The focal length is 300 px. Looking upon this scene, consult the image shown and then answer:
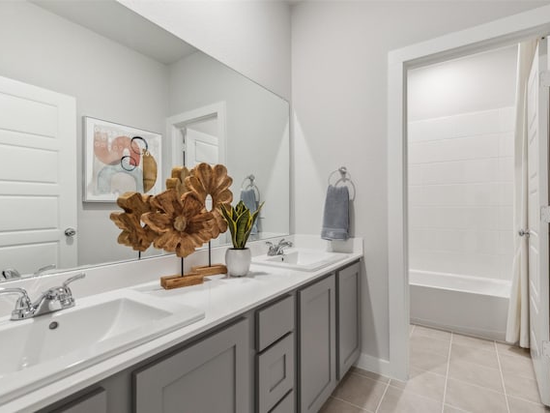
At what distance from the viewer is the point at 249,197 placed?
190cm

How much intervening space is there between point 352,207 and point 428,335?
138 cm

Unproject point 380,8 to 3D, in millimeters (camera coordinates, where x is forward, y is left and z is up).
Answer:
(1935, -684, 1289)

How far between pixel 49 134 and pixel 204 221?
1.96ft

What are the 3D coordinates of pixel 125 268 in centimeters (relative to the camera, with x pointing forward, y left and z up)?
(118, 60, -25)

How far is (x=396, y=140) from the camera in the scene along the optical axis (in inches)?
72.6

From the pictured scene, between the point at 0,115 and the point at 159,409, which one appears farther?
the point at 0,115

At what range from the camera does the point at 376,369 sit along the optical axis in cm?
194

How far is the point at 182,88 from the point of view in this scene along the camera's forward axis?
1417 mm

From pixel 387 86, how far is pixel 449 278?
6.99ft

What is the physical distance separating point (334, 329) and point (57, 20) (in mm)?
1792

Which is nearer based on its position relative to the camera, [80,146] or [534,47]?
[80,146]

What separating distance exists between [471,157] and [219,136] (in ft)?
8.60

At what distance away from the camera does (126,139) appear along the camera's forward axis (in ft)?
3.96

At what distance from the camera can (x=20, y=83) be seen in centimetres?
92

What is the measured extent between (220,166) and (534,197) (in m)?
1.88

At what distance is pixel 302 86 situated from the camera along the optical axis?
2.27m

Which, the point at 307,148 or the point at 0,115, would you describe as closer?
the point at 0,115

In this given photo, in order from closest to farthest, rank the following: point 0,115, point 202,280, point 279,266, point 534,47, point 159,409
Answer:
point 159,409 < point 0,115 < point 202,280 < point 279,266 < point 534,47

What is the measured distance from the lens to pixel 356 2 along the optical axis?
79.7 inches

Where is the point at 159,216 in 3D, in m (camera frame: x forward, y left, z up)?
(1.12, 0.44, -0.04)

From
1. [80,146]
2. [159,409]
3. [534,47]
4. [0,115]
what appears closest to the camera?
[159,409]

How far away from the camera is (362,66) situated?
200 cm
